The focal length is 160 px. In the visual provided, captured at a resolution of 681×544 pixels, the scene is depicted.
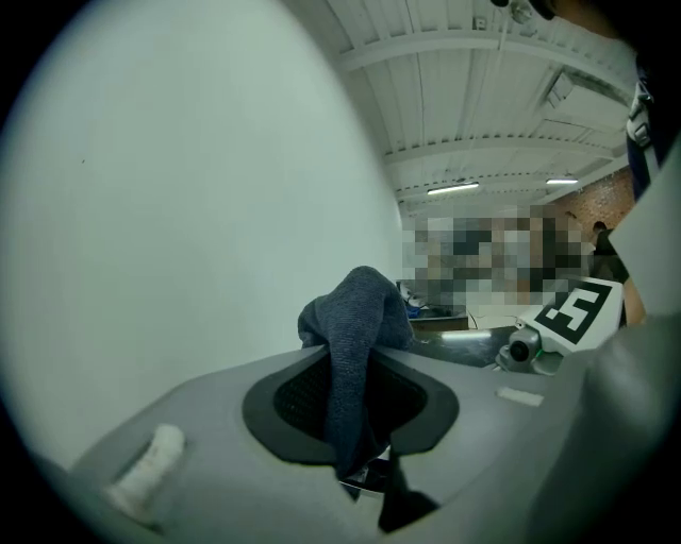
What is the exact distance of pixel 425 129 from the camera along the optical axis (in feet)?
5.38

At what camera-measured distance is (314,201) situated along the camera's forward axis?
0.35m

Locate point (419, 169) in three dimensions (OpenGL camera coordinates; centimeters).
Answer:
(150.3, 193.3, -261.8)

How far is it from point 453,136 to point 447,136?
0.11 metres

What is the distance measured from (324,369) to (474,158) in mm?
3759

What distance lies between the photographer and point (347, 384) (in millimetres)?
87

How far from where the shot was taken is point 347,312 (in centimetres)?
9.7

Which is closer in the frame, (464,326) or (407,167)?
(464,326)

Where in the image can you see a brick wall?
(611,198)

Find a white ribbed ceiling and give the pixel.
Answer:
(501, 96)

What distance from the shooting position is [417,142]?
1952 mm

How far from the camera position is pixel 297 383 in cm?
6.7

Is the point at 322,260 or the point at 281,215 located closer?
the point at 281,215

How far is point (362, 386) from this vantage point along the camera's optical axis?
0.289 ft

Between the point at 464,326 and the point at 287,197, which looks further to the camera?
the point at 464,326

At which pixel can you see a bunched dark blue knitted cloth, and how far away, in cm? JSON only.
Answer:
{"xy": [355, 307], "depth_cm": 9.8}

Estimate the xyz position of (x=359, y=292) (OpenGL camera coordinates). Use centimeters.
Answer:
(1.1, -1.5, -10.2)

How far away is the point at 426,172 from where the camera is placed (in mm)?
2732

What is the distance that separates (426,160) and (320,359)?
3.34 meters

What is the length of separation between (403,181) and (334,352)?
386.4 cm
